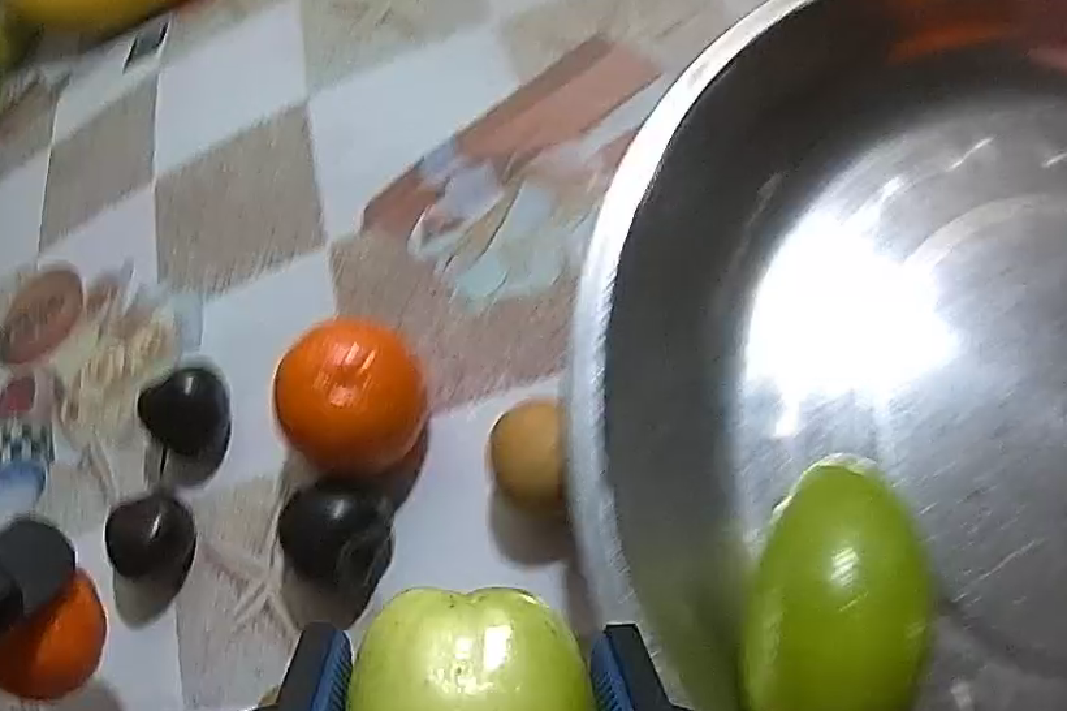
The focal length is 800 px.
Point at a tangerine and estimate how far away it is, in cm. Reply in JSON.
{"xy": [346, 390], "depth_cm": 17.8}
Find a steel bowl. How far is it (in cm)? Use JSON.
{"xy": [997, 225], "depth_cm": 15.7}
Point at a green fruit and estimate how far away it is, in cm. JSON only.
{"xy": [845, 595], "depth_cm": 12.3}
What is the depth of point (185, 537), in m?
0.210
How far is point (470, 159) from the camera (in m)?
0.217
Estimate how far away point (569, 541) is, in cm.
18.0
